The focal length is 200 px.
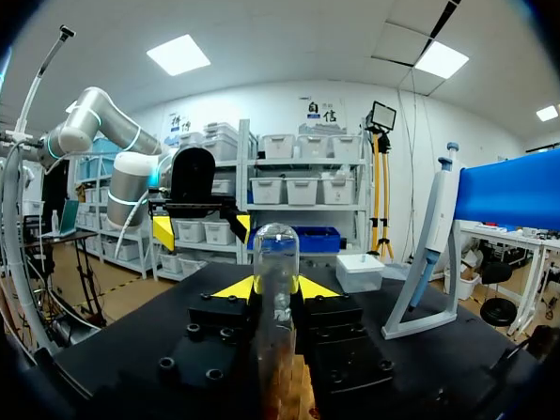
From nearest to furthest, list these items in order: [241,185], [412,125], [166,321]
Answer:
[166,321], [241,185], [412,125]

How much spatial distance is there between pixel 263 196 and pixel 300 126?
1.113 meters

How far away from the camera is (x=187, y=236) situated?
6.365ft

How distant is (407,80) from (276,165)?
218.6 cm

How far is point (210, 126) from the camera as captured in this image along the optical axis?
6.103 ft

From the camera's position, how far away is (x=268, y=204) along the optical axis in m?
1.788

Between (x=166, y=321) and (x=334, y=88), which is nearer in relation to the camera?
(x=166, y=321)

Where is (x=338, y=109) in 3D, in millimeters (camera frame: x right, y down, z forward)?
(752, -1275, 2214)

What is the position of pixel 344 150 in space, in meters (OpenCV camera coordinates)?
(0.600, -0.549, 1.721)

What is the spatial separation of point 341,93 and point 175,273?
3072 millimetres

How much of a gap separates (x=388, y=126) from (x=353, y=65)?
106.0 cm

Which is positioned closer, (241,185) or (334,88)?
(241,185)

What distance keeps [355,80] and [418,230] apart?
2169mm

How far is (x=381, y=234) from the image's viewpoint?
6.429 ft

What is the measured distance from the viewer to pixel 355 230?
2.153 metres

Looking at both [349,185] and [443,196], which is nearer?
[443,196]

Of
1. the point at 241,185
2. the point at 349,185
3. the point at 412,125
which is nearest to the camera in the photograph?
the point at 349,185

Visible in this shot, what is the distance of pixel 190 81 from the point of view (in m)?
2.109

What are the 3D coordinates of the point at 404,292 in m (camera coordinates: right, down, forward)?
(0.192, 0.128, 0.242)

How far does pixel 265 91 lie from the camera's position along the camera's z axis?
232.1 cm

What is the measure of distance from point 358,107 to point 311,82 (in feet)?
2.338

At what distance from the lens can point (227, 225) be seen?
6.232 feet

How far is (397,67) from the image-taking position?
1.620 metres
